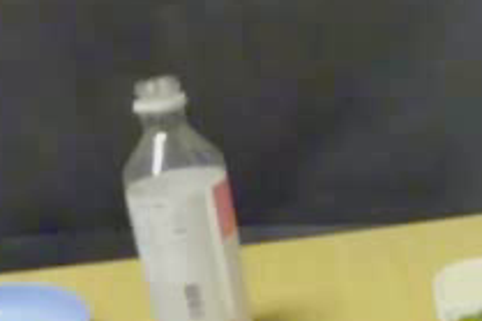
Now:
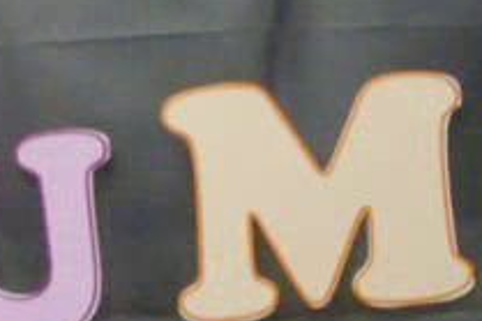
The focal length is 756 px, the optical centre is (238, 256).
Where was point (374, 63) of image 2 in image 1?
out of view
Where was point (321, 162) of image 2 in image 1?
out of view
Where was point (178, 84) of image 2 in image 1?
out of view
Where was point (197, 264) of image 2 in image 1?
out of view
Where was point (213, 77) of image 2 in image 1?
out of view
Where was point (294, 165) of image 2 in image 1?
out of view
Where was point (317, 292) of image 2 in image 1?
out of view
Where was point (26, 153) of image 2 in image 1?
out of view
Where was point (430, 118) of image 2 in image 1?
out of view
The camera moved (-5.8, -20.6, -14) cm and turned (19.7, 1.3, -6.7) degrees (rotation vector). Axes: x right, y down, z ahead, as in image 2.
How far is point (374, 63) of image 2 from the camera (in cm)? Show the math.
Match in image 1: out of view, so can't triangulate
Depth by eye ≈ 85.2 cm
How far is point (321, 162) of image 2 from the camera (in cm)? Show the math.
Match in image 1: out of view, so can't triangulate
Depth by eye ≈ 85.9 cm
